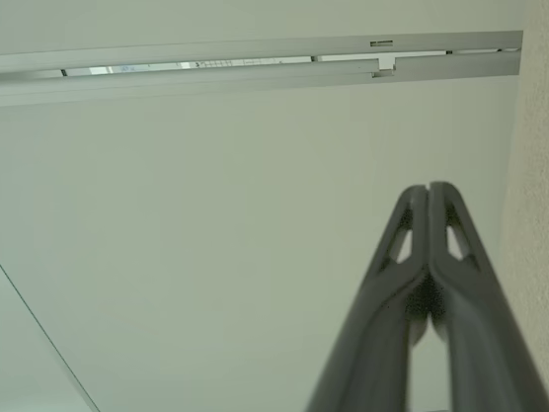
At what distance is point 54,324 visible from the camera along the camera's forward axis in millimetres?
1162

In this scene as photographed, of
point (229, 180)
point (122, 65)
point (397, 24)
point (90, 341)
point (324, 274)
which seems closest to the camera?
point (397, 24)

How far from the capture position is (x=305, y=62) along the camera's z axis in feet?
2.46

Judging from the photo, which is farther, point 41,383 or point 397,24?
point 41,383

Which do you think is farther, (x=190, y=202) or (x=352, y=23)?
(x=190, y=202)

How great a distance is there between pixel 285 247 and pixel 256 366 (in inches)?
14.35

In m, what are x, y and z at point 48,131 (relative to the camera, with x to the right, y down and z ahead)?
(-0.349, -0.122, 0.887)

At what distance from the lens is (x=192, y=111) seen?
0.83m

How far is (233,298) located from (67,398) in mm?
505

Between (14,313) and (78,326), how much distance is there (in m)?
0.12

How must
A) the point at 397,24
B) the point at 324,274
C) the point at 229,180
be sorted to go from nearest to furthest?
the point at 397,24 < the point at 229,180 < the point at 324,274

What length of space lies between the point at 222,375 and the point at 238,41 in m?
0.80

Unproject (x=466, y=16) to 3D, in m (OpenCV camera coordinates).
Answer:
(0.280, -0.284, 0.667)

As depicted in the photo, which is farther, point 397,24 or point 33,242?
point 33,242

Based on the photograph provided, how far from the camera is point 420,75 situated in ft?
2.40

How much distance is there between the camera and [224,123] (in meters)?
0.83

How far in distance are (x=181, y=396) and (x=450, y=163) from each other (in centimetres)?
86.3

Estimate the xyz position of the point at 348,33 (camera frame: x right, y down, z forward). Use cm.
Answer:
(10.6, -25.9, 71.5)

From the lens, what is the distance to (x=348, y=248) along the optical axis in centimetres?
96.7

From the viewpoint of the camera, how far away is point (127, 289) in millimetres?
1086

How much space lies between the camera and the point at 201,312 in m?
1.11

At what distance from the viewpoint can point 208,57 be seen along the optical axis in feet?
2.53

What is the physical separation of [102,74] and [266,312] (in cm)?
56.6
